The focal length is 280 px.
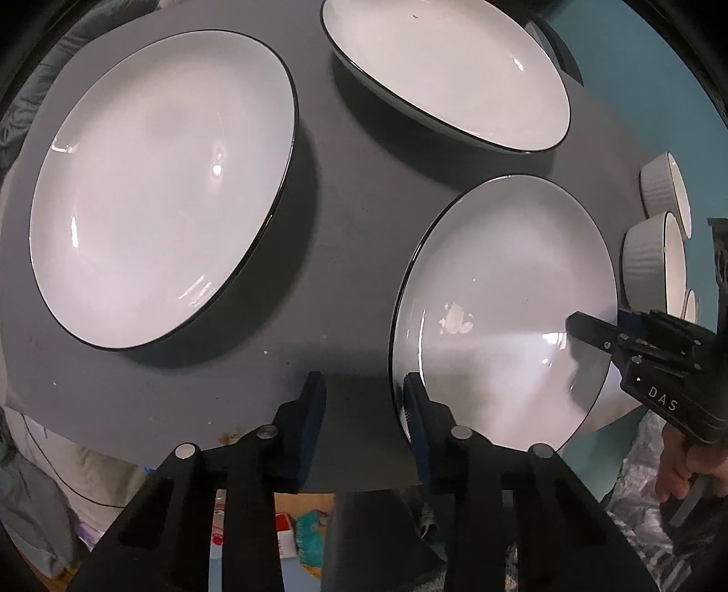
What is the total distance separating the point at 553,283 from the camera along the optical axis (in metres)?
0.117

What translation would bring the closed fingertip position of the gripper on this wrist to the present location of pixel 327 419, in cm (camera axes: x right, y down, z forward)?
(-1.5, 1.4, -1.6)

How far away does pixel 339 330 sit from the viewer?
0.110m

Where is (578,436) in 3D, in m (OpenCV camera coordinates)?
(0.168, 0.101, 0.153)

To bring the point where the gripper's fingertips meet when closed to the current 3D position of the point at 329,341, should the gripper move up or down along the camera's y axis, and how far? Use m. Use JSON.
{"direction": "up", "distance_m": 0.021}

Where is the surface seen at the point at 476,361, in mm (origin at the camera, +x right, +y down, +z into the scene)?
(50, 24, 114)

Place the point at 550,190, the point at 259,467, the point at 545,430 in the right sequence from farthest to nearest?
the point at 545,430 > the point at 550,190 > the point at 259,467

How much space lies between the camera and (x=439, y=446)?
67mm

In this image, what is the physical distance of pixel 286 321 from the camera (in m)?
0.106

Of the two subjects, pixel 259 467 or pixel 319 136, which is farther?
pixel 319 136

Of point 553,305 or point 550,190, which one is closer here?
point 550,190

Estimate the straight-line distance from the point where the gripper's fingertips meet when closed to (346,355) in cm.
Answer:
2.5

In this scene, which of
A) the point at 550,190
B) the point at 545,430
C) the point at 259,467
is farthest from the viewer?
the point at 545,430

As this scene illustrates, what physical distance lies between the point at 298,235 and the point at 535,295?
0.111 meters

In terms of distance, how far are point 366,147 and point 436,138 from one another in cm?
3.5

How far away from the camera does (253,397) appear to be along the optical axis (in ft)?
0.349

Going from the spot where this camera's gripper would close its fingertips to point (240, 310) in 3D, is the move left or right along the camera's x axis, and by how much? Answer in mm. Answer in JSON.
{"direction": "left", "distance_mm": 47}

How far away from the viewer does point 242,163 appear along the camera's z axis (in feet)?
0.311

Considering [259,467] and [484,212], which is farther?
[484,212]

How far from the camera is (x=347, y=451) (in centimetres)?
11.8

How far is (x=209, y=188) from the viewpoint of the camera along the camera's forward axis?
92 mm

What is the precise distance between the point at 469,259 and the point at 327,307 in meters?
0.060

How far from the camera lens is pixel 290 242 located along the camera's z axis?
0.338ft

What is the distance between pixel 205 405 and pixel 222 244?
0.224ft

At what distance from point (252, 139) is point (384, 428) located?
0.454 ft

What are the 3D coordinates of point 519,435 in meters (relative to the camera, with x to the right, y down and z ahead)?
(0.079, 0.065, 0.114)

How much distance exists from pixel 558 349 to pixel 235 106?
0.643 ft
